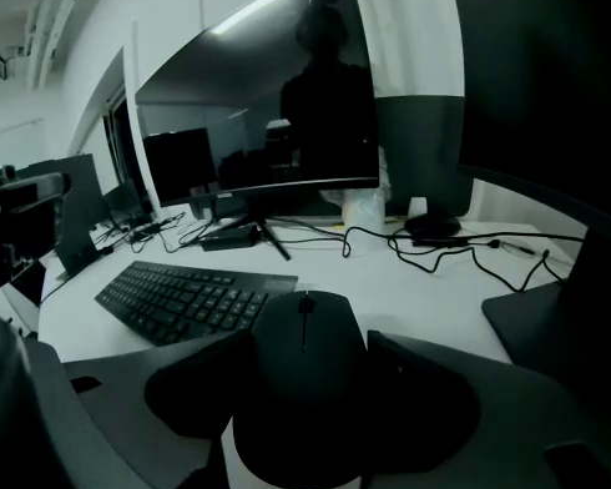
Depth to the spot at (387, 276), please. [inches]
9.6

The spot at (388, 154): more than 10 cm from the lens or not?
Yes.

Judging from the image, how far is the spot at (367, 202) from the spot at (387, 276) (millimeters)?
123

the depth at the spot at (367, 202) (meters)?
0.294

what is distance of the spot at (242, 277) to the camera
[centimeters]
24.5

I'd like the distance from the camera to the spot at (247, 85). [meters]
0.252

